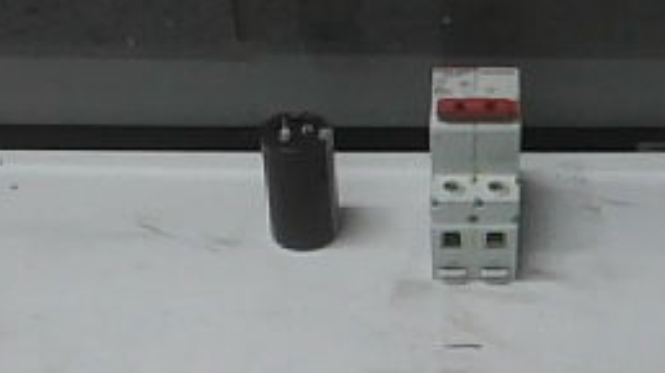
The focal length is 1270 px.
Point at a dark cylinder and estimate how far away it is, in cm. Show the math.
Position in the image: (296, 141)
Edge pixels: (295, 113), (305, 250)
Span in pixels = √((305 − 295)² + (250 − 113)²) = 137 px
True span ≈ 5.8 cm
Depth = focal length × true span ÷ span in pixels = 1270 × 5.8 ÷ 137 = 53.8 cm
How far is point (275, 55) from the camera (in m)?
0.564
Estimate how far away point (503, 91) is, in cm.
49.3
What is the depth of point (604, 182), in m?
0.570
